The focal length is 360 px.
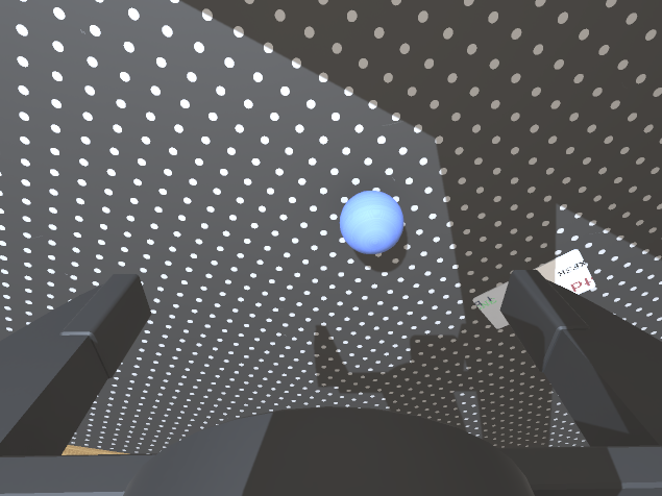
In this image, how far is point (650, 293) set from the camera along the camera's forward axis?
0.999 feet

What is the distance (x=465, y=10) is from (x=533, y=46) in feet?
0.14

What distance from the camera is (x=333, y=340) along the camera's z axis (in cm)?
33.4

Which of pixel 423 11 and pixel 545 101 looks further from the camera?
pixel 545 101

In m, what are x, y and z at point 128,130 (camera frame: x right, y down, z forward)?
(-0.115, -0.066, 0.202)

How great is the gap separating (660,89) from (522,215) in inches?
3.75

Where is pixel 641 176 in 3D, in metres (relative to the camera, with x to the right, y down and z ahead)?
(0.200, -0.046, 0.231)

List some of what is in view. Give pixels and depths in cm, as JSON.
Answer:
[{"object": "ball", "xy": [371, 222], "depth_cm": 20.4}, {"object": "card", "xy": [554, 270], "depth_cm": 28.2}]

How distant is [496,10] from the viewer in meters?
0.17

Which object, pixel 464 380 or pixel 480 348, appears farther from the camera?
pixel 464 380

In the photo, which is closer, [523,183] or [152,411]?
[523,183]

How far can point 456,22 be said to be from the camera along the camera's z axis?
0.569 ft

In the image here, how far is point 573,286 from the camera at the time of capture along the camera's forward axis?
29.5 centimetres

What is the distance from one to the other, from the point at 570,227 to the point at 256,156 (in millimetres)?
224

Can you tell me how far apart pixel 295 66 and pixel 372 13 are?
0.145 ft

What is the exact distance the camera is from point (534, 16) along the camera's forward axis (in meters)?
0.17

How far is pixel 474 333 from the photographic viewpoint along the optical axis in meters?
0.33

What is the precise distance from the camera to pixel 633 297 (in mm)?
307
